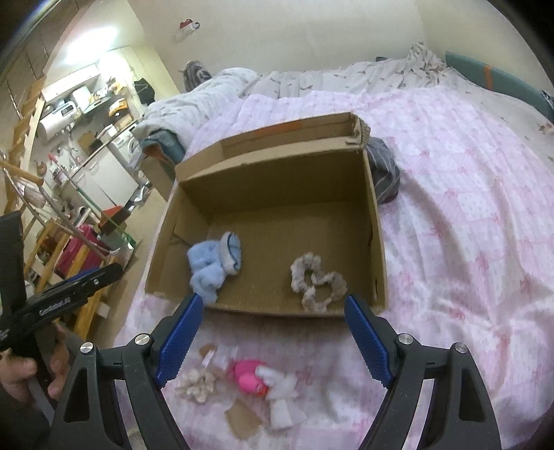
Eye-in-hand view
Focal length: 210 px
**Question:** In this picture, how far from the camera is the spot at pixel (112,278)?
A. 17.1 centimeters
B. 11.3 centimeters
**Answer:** A. 17.1 centimeters

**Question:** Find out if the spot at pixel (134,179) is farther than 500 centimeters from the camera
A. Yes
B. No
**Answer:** B. No

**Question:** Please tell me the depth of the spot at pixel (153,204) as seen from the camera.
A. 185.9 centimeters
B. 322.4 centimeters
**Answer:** A. 185.9 centimeters

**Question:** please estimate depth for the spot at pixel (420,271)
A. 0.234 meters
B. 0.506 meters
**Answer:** A. 0.234 meters

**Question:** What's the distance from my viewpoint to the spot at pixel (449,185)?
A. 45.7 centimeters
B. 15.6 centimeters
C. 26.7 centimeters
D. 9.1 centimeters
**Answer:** C. 26.7 centimeters

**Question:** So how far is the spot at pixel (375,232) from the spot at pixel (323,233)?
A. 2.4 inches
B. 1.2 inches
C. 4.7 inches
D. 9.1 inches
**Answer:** C. 4.7 inches

